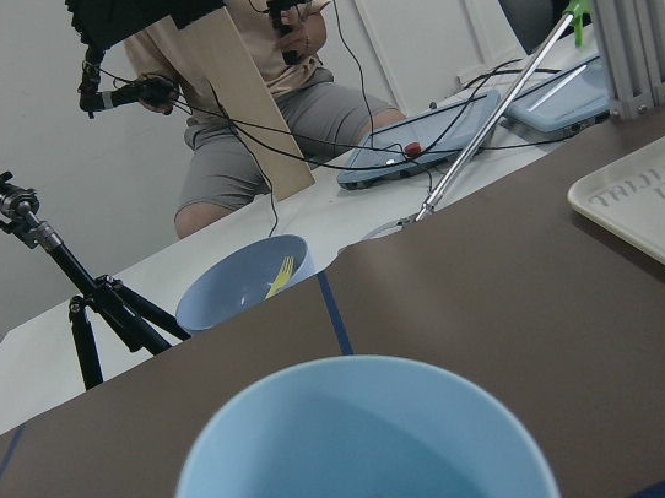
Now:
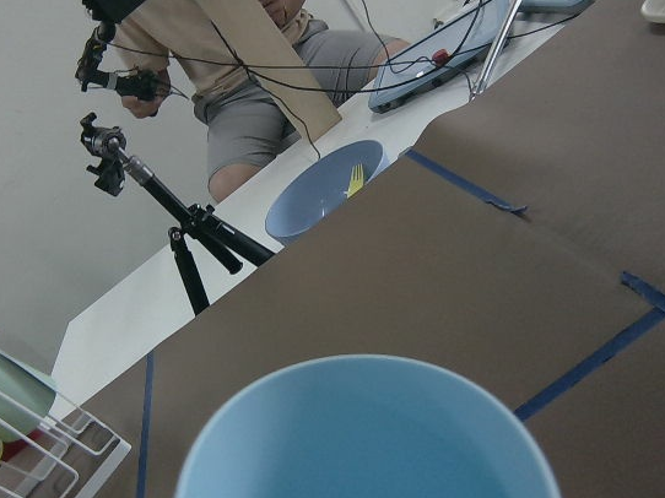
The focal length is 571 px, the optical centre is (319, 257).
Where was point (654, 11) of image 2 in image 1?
[579, 199]
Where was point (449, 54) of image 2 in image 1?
[422, 149]
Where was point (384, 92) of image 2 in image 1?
[352, 172]
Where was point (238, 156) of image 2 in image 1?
[209, 195]
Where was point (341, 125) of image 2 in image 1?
[310, 190]
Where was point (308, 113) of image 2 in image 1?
[279, 172]
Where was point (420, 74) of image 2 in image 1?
[390, 162]
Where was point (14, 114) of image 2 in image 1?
[20, 96]
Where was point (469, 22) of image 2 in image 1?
[453, 117]
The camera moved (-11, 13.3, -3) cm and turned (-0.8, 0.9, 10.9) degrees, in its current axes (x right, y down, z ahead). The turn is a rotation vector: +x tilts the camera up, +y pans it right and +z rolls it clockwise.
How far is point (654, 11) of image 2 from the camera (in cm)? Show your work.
In image 1: (579, 199)
Lens distortion: small
Corrected for the turn = (579, 199) rotated by (0.8, -0.9, -10.9) degrees = (553, 144)
Disparity in y = 144 - 11 = 133 px
Pixels from centre = 144 - 257 = -113 px
Depth = (focal length * move down - pixels from centre * move ahead) / disparity = (571 * 13.3 - (-113) * (-3)) / 133 = (7594.3 - 339) / 133 = 7255.3 / 133 = 54.6 cm
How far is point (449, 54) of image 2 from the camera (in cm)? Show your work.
In image 1: (422, 149)
Lens distortion: small
Corrected for the turn = (422, 149) rotated by (0.8, -0.9, -10.9) degrees = (390, 124)
Disparity in y = 124 - 54 = 70 px
Pixels from centre = 124 - 257 = -133 px
Depth = (focal length * move down - pixels from centre * move ahead) / disparity = (571 * 13.3 - (-133) * (-3)) / 70 = (7594.3 - 399) / 70 = 7195.3 / 70 = 102.8 cm
